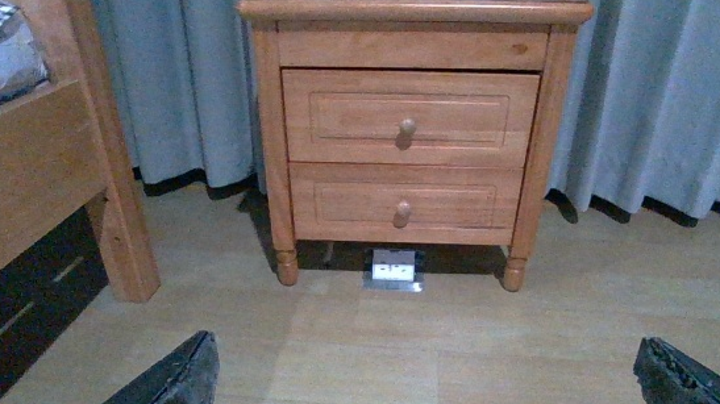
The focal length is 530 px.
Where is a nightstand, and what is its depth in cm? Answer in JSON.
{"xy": [313, 5], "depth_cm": 69.3}
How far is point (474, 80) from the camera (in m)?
0.750
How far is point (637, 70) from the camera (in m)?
1.033
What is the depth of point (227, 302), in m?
0.942
